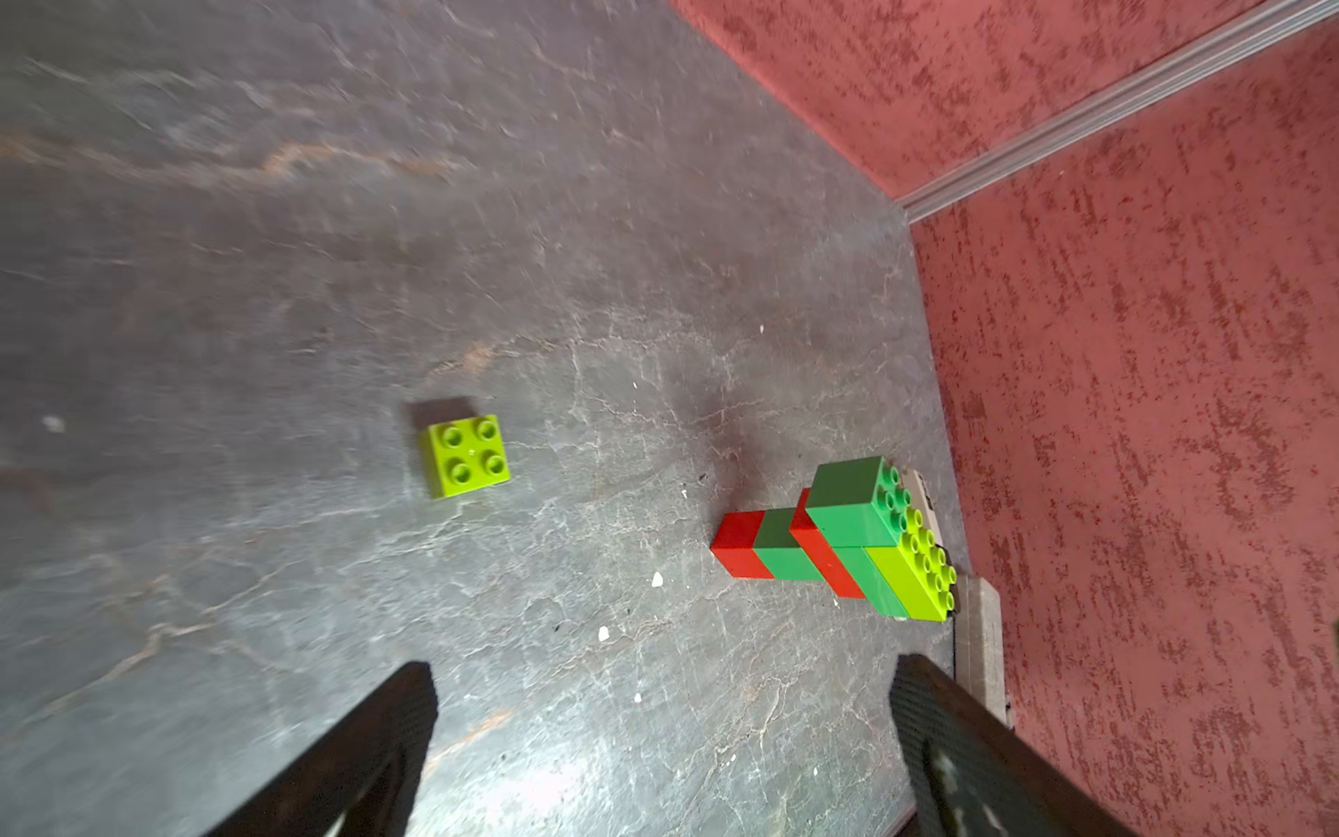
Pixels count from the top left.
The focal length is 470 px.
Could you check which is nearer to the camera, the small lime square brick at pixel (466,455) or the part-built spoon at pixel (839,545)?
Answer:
the small lime square brick
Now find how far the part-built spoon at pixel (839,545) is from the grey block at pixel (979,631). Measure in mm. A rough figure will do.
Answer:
465 mm
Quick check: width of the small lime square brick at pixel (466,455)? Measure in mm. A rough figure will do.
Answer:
33 mm
